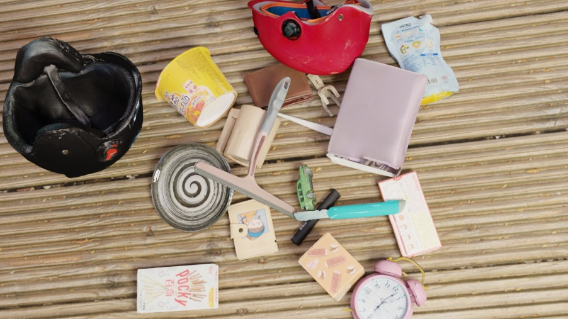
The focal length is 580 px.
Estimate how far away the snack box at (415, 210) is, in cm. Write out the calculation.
Endpoints: (396, 176), (422, 254)
Real size: about 15.7 cm
Apparent size = sqrt((422 - 396)^2 + (254 - 176)^2) = 82 px
Distance = focal length * real size / apparent size = 580 * 15.7 / 82 = 111.0 cm
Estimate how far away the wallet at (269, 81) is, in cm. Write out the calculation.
Endpoints: (250, 95), (306, 76)
Real size: about 12.1 cm
Apparent size = sqrt((306 - 250)^2 + (95 - 76)^2) = 59 px
Distance = focal length * real size / apparent size = 580 * 12.1 / 59 = 118.9 cm
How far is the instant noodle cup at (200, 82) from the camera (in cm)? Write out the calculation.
Endpoints: (170, 61), (224, 115)
Real size: about 15.2 cm
Apparent size = sqrt((224 - 170)^2 + (115 - 61)^2) = 76 px
Distance = focal length * real size / apparent size = 580 * 15.2 / 76 = 116.0 cm
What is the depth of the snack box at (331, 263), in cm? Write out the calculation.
Endpoints: (311, 246), (351, 287)
Real size: about 10.6 cm
Apparent size = sqrt((351 - 311)^2 + (287 - 246)^2) = 57 px
Distance = focal length * real size / apparent size = 580 * 10.6 / 57 = 107.9 cm
